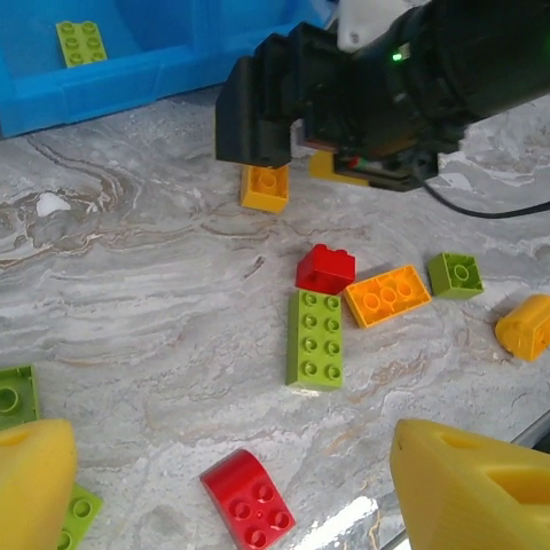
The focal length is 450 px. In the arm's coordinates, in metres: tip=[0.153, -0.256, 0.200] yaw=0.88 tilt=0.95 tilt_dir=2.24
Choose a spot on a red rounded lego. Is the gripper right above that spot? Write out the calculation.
Red rounded lego: pixel (248, 499)
Where the gripper would land: (139, 480)
Offset right in the image ≈ 0.059 m
Offset up in the image ≈ -0.008 m
Image right, in the arm's axes = (cos(yaw), sin(yaw)) = (cos(0.88), sin(0.88)) = (0.637, 0.771)
Image up, in the arm's axes = (-sin(yaw), cos(yaw)) = (-0.771, 0.637)
Move = offset right · image right + offset up · image up = 0.059 · (0.637, 0.771) + (-0.008) · (-0.771, 0.637) = (0.044, 0.040) m
New position = tip + move = (0.153, -0.256) + (0.044, 0.040) = (0.197, -0.216) m
Length of the move = √(0.044² + 0.040²) = 0.059 m
Lined up (within 0.02 m)? 0.059 ≥ 0.02, so no
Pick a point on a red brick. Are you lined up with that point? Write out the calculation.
Red brick: pixel (325, 268)
Where the gripper would land: (139, 480)
Offset right in the image ≈ 0.111 m
Offset up in the image ≈ 0.133 m
Image right, in the arm's axes = (cos(yaw), sin(yaw)) = (cos(0.88), sin(0.88)) = (0.637, 0.771)
Image up, in the arm's axes = (-sin(yaw), cos(yaw)) = (-0.771, 0.637)
Move = offset right · image right + offset up · image up = 0.111 · (0.637, 0.771) + 0.133 · (-0.771, 0.637) = (-0.032, 0.170) m
New position = tip + move = (0.153, -0.256) + (-0.032, 0.170) = (0.121, -0.086) m
Length of the move = √((-0.032)² + 0.170²) = 0.173 m
Lined up (within 0.02 m)? 0.173 ≥ 0.02, so no
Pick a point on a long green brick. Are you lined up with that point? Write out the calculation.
Long green brick: pixel (316, 336)
Where the gripper would land: (139, 480)
Offset right in the image ≈ 0.106 m
Offset up in the image ≈ 0.088 m
Image right, in the arm's axes = (cos(yaw), sin(yaw)) = (cos(0.88), sin(0.88)) = (0.637, 0.771)
Image up, in the arm's axes = (-sin(yaw), cos(yaw)) = (-0.771, 0.637)
Move = offset right · image right + offset up · image up = 0.106 · (0.637, 0.771) + 0.088 · (-0.771, 0.637) = (0.000, 0.138) m
New position = tip + move = (0.153, -0.256) + (0.000, 0.138) = (0.153, -0.118) m
Length of the move = √(0.000² + 0.138²) = 0.138 m
Lined up (within 0.02 m)? 0.138 ≥ 0.02, so no
